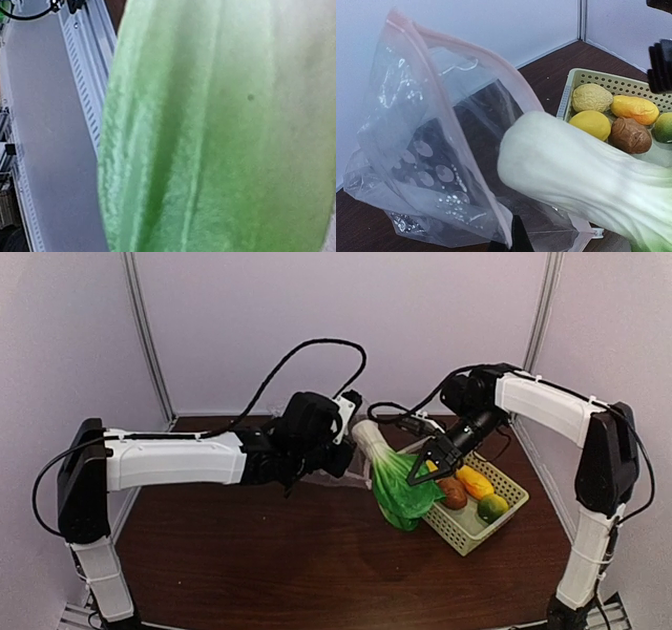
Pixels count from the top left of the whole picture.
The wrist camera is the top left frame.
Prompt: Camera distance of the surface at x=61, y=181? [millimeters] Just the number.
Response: 620

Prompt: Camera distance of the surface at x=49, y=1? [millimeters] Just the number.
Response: 650

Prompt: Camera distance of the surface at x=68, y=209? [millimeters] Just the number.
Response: 603

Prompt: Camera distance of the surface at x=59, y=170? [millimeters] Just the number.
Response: 624

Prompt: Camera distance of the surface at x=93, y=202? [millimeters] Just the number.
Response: 533

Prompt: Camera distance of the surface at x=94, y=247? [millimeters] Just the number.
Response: 540

